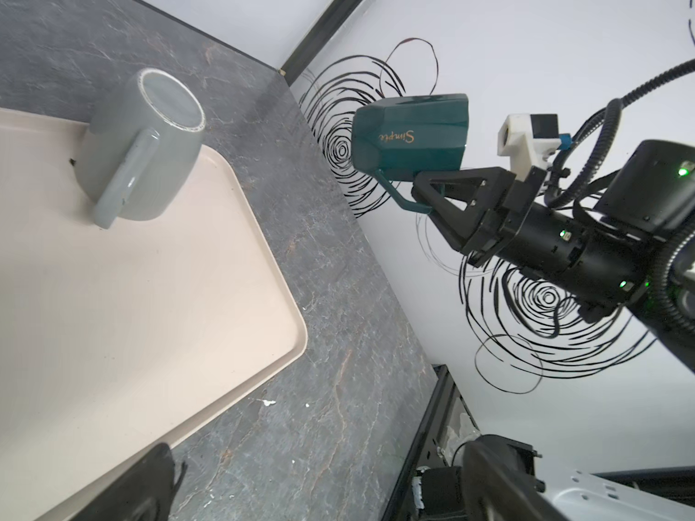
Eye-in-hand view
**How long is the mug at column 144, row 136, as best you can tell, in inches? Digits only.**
4.9

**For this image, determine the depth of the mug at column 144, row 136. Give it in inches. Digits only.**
8.8

